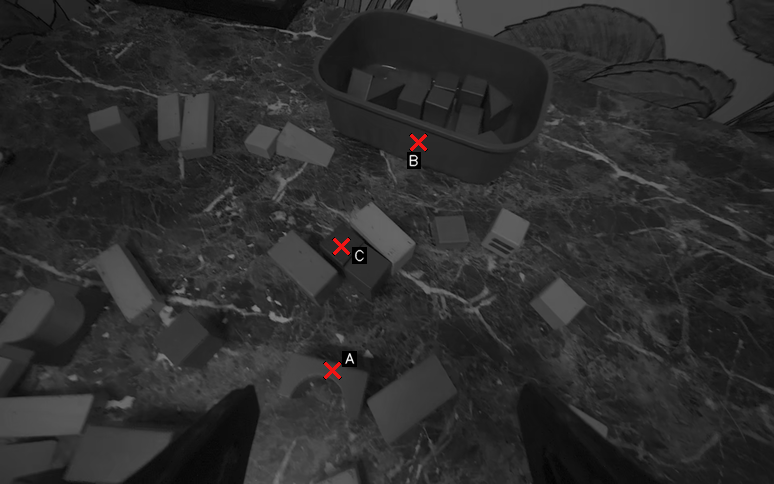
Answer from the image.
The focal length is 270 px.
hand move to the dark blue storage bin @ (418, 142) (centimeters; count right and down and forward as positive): (3.5, -5.4, 23.9)
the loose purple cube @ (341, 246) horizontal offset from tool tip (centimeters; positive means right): -3.9
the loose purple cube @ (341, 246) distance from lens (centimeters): 24.3
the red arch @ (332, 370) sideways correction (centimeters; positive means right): -3.9
